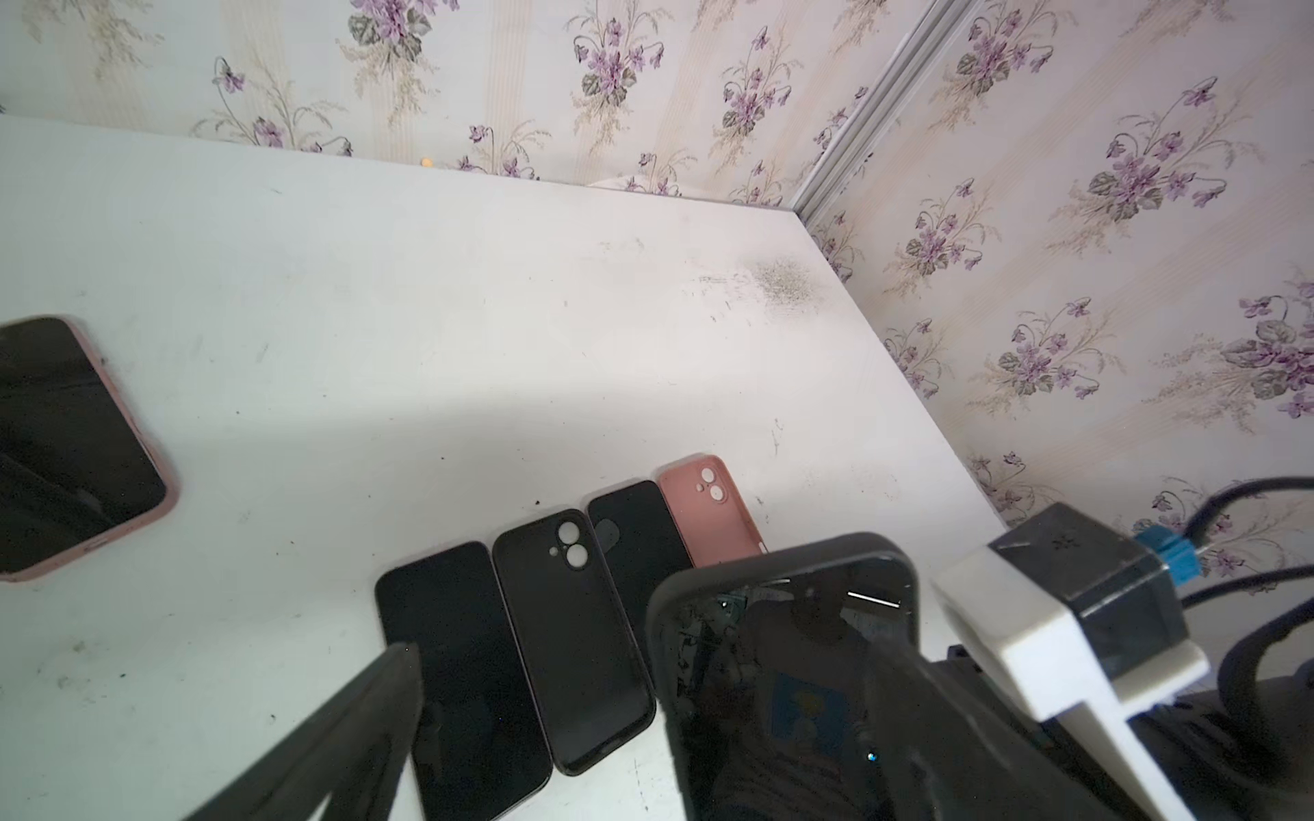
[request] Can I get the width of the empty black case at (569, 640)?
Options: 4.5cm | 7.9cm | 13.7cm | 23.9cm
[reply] 7.9cm
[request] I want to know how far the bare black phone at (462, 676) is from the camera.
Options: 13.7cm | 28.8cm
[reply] 28.8cm
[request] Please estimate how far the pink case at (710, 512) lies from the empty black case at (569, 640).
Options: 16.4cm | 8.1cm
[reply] 16.4cm
